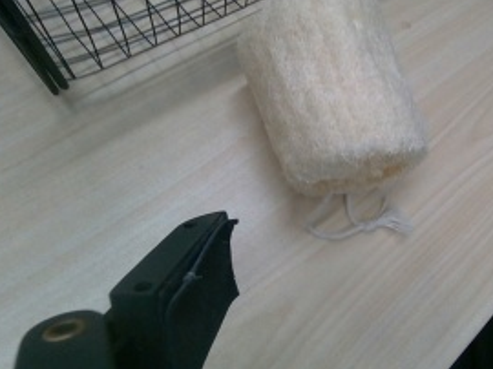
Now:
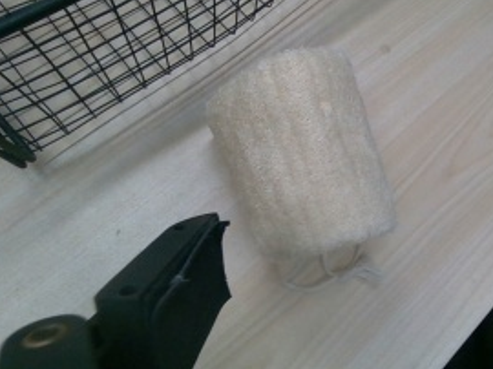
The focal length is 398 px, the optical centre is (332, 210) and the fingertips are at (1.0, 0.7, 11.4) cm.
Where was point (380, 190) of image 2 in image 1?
[411, 109]
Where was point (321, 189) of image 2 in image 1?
[353, 95]
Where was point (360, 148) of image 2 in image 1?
[390, 69]
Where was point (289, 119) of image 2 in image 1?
[322, 31]
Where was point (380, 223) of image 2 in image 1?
[412, 138]
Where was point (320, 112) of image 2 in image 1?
[352, 26]
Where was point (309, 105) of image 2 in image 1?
[342, 17]
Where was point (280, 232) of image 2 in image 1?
[310, 140]
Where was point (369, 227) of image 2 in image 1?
[401, 139]
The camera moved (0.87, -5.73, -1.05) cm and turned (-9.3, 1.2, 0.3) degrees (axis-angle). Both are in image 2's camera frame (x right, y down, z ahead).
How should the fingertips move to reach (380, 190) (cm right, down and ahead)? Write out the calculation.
In image 1: (411, 109)
Lens distortion: small
With the camera's turn undone = (411, 109) rotated by (9.3, -1.2, -0.3) degrees = (406, 37)
Shift in y = 37 − 190 = -153 px
Pixels from centre = 37 − 210 = -173 px
Depth = (focal length × move down − pixels from centre × move ahead) ÷ shift = (398 × (-5.73) − (-173) × (-1.05)) ÷ (-153) = (-2280.54 − 181.65) ÷ (-153) = -2462.19 ÷ (-153) = 16.1 cm
Right of the camera = (x − centre x) × depth ÷ focal length = (380 − 332) × 16.1 ÷ 398 = 1.9 cm
Down from the camera = (y − centre y) × depth ÷ focal length = (190 − 210) × 16.1 ÷ 398 = -0.8 cm
Offset = (right, down, depth) − fingertips = (1.9, -0.8, 16.1) − (1.0, 0.7, 11.4) = (0.9, -1.5, 4.7) cm
Between the fingers? no
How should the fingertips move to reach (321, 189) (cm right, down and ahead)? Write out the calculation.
In image 1: (353, 95)
Lens distortion: small
With the camera's turn undone = (353, 95) rotated by (9.3, -1.2, -0.3) degrees = (345, 21)
Shift in y = 21 − 189 = -168 px
Pixels from centre = 21 − 210 = -189 px
Depth = (focal length × move down − pixels from centre × move ahead) ÷ shift = (398 × (-5.73) − (-189) × (-1.05)) ÷ (-168) = (-2280.54 − 198.45) ÷ (-168) = -2478.99 ÷ (-168) = 14.8 cm
Right of the camera = (x − centre x) × depth ÷ focal length = (321 − 332) × 14.8 ÷ 398 = -0.4 cm
Down from the camera = (y − centre y) × depth ÷ focal length = (189 − 210) × 14.8 ÷ 398 = -0.8 cm
Offset = (right, down, depth) − fingertips = (-0.4, -0.8, 14.8) − (1.0, 0.7, 11.4) = (-1.4, -1.5, 3.4) cm
Between the fingers? no
